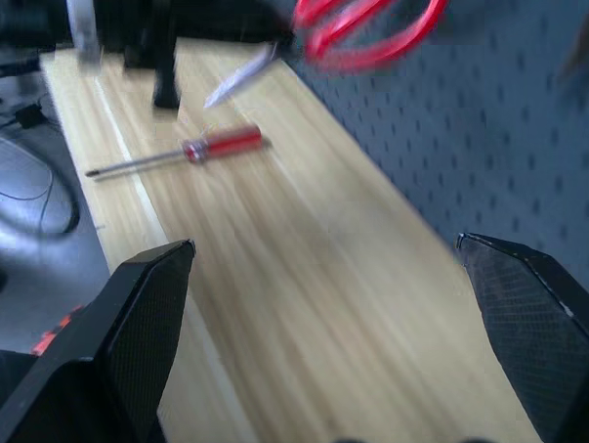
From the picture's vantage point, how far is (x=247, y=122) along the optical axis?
436 millimetres

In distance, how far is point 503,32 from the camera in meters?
0.245

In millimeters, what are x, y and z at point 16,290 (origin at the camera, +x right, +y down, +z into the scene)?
(-690, 172, 943)

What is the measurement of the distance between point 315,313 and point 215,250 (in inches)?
4.03

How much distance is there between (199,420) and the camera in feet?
0.889

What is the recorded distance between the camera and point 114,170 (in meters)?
0.376

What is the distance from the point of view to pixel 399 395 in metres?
0.295

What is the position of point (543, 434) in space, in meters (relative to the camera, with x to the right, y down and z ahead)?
(0.046, 0.039, 0.071)

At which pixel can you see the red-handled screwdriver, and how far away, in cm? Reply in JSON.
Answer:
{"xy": [185, 151], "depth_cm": 39.2}

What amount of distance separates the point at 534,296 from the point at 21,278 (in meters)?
1.161

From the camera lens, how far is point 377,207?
0.385 meters

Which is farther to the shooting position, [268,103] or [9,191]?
[9,191]

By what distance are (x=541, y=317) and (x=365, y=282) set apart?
27.3 cm

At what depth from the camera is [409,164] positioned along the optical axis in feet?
1.199

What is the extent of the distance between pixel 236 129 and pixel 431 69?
0.701ft

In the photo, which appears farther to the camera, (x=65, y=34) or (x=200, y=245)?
(x=200, y=245)

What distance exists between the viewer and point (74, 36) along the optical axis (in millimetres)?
170
